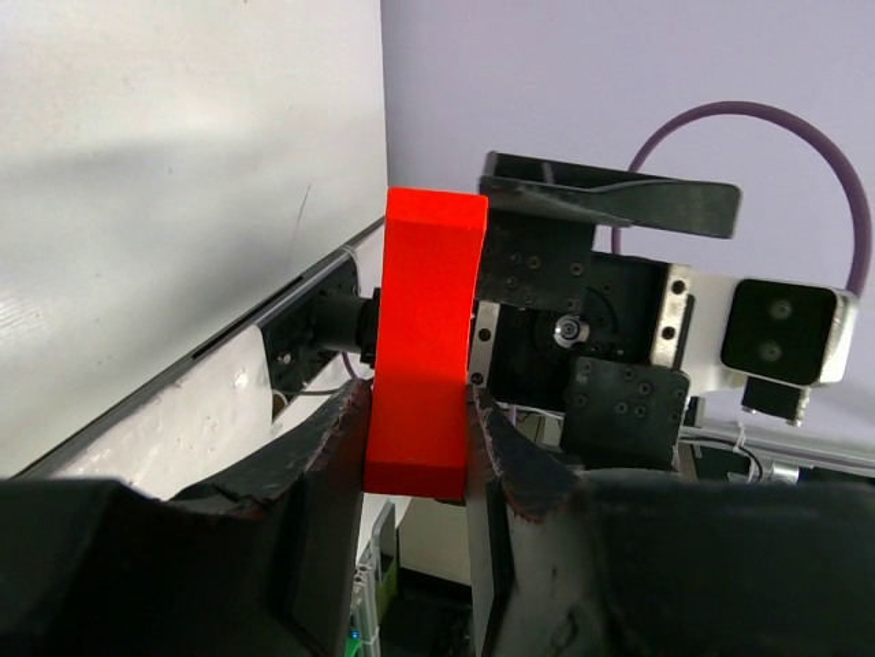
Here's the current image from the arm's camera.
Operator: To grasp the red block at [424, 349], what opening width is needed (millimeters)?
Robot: 25 mm
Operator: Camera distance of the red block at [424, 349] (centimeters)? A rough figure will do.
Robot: 15 cm
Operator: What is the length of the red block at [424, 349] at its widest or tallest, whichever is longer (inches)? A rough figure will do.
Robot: 3 in
